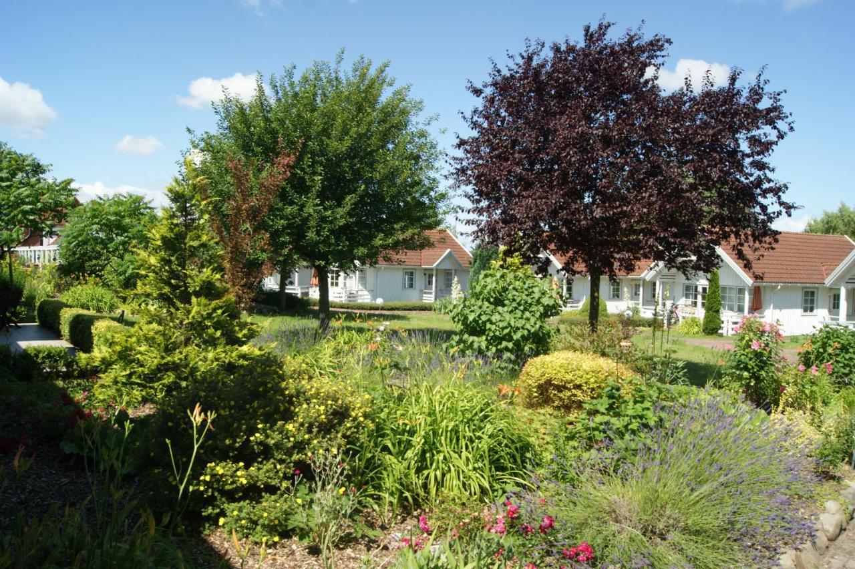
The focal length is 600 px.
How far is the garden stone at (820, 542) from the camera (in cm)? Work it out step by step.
Edge pixels: (814, 532), (825, 550)
True size ~ 16.3 cm
Size in the image = sqrt((825 - 814)**2 + (550 - 532)**2) = 21 px
Depth = focal length * true size / size in the image = 600 * 16.3 / 21 = 465.7 cm
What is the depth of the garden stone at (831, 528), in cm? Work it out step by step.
Edge pixels: (831, 513), (831, 541)
True size ~ 22.7 cm
Size in the image = 541 - 513 = 28 px
Depth = focal length * true size / size in the image = 600 * 22.7 / 28 = 486.4 cm
